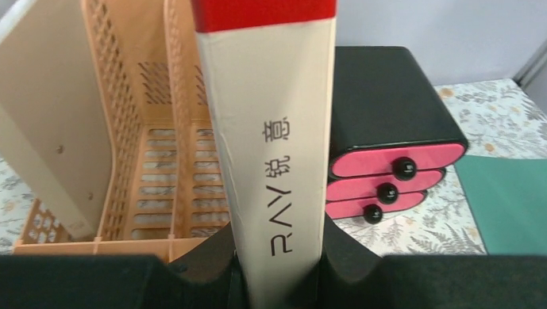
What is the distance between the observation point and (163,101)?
561 millimetres

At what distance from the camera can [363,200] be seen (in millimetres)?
487

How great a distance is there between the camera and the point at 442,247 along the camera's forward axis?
0.52 metres

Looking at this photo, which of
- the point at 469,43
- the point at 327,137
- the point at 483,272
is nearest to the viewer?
the point at 483,272

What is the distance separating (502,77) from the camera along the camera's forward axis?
826mm

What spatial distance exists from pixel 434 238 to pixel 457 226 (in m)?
0.05

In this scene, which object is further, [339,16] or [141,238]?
[339,16]

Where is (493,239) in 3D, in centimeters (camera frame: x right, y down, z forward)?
(35.9, 13.9, 53.4)

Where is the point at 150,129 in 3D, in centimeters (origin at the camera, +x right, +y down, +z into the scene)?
(-21.0, -4.3, 59.5)

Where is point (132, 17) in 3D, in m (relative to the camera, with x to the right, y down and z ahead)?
(-0.179, -0.176, 0.444)

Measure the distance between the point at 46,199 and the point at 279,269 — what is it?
32.2 cm

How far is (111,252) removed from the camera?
38.6 cm

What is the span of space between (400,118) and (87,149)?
366 mm

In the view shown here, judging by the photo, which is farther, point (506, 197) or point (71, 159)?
point (506, 197)

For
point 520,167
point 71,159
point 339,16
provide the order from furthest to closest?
point 520,167 > point 339,16 > point 71,159

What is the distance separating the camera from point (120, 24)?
45.1cm

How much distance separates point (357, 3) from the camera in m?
0.55

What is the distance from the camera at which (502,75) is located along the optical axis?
822 millimetres

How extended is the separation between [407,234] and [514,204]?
22.3cm

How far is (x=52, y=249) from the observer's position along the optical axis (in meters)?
0.38

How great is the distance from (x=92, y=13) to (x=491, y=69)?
826 mm

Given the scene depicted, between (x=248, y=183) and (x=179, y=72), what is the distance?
1.324ft

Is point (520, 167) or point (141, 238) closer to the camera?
point (141, 238)
